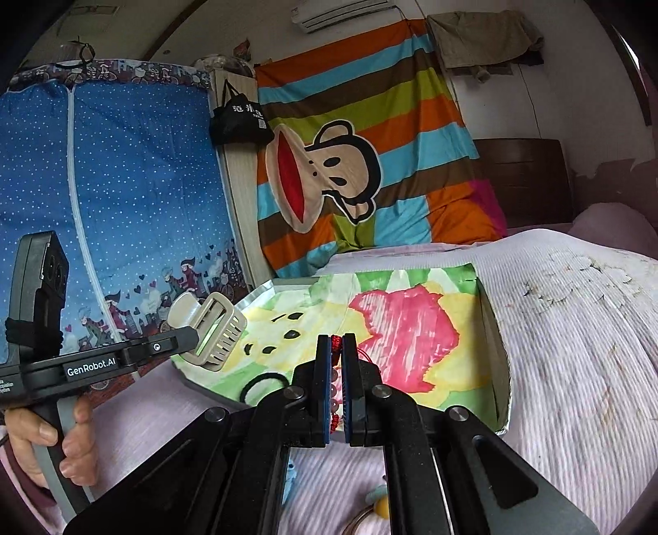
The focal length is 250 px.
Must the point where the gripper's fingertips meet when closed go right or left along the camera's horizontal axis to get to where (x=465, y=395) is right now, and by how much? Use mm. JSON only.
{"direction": "right", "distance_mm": 118}

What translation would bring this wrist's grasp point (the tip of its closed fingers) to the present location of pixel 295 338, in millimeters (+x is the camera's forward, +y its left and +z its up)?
(192, 46, -43)

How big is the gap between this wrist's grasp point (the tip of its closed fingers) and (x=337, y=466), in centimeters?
10.6

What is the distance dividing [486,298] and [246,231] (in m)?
1.29

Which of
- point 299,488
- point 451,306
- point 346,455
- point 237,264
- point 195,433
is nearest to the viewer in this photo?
point 195,433

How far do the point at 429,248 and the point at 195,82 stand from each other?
4.690 ft

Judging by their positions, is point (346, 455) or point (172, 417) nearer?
point (346, 455)

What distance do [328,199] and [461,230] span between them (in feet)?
2.23

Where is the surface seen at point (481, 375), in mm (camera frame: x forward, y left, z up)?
(194, -141, -91)

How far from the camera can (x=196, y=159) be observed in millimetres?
951

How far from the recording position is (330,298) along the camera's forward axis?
384mm

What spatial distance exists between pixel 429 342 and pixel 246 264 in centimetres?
123.0

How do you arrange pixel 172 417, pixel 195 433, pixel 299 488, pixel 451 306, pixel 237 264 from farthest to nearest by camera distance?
pixel 237 264
pixel 451 306
pixel 172 417
pixel 299 488
pixel 195 433

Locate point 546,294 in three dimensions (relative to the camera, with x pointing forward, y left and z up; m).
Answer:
(0.226, -0.266, -0.020)

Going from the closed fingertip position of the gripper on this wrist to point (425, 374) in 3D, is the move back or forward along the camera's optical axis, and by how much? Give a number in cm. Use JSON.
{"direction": "forward", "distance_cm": 9.1}

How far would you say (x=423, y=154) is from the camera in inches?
45.85

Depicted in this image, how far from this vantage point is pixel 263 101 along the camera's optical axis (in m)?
1.32

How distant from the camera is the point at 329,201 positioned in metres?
1.27

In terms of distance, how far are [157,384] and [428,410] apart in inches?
12.58

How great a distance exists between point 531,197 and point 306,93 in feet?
5.05

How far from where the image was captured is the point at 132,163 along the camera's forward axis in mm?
658

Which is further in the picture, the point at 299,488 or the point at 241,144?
the point at 241,144

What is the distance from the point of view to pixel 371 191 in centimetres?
131.1

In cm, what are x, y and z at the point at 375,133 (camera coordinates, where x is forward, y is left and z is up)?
(129.8, -26.3, 84.6)

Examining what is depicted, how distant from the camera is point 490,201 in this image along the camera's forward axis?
1090 mm

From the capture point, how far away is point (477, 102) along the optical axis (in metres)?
1.07

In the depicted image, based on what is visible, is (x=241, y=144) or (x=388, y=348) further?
(x=241, y=144)
